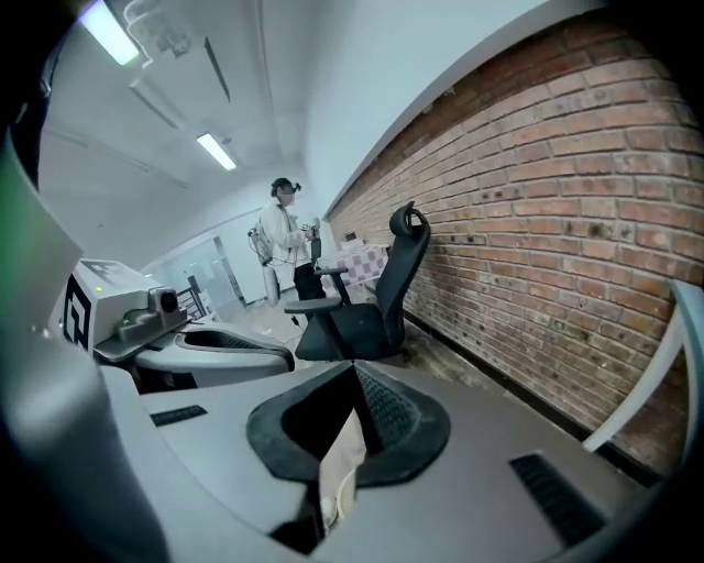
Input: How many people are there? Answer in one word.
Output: One
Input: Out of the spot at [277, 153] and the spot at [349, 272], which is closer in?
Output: It looks like the spot at [349, 272] is nearer.
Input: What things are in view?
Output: In view are a person wearing headgear, a black office chair, a brick wall, ceiling lights, and grey and white equipment.
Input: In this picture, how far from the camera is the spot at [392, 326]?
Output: 0.77 metres from the camera.
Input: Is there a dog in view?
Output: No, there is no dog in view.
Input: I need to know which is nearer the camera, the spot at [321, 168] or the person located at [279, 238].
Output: The person located at [279, 238], it seems.
